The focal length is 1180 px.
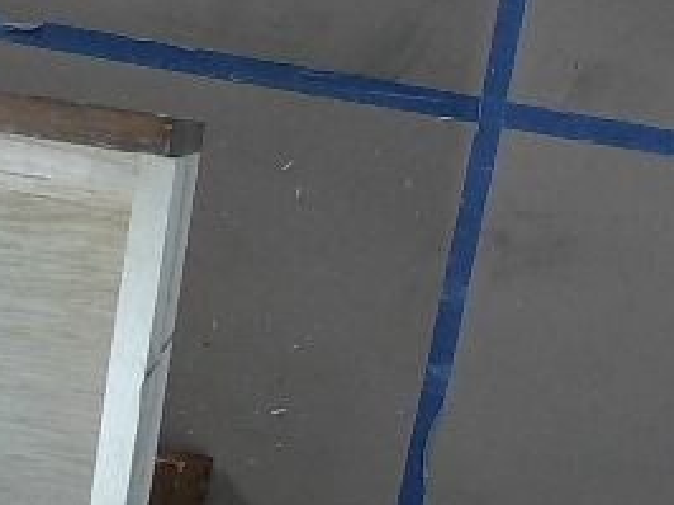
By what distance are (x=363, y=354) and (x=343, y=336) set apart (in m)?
0.011

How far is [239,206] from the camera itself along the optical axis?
0.454 metres

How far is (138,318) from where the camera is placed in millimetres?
289

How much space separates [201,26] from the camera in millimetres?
442

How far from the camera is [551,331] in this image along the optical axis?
1.523ft

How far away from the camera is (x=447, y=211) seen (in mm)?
456

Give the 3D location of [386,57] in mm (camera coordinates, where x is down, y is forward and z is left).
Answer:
(-74, 445, -19)

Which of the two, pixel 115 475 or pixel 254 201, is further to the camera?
pixel 254 201

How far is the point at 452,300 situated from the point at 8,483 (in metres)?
0.193

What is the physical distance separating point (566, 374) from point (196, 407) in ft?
0.481

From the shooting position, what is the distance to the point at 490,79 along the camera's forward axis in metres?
0.447

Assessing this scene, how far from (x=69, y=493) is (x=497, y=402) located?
0.631ft

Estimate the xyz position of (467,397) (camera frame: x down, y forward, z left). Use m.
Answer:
(0.057, 0.469, -0.051)

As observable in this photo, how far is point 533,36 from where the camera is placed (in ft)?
1.458

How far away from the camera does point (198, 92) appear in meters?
0.446

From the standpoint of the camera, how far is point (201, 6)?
44.0 centimetres

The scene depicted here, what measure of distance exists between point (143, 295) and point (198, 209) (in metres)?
0.168

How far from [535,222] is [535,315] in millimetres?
37

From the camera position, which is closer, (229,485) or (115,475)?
(115,475)

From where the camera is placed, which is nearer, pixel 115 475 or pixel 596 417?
pixel 115 475

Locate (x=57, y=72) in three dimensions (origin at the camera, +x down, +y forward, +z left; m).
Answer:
(-0.068, 0.444, 0.107)
